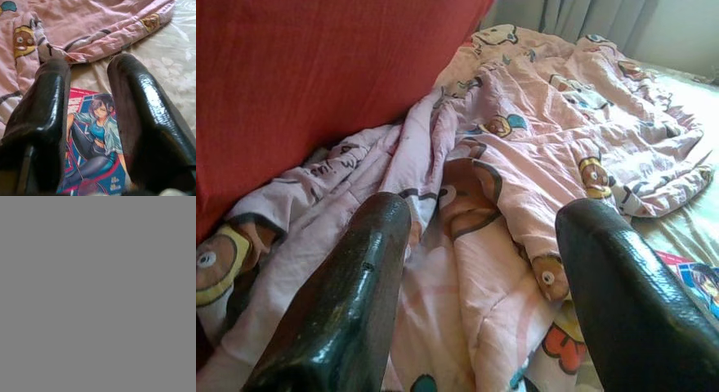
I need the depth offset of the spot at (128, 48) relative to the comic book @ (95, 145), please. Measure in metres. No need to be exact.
roughly 0.18 m
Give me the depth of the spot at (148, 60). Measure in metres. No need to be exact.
roughly 0.50 m
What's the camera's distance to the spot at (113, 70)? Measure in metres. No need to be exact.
roughly 0.10 m
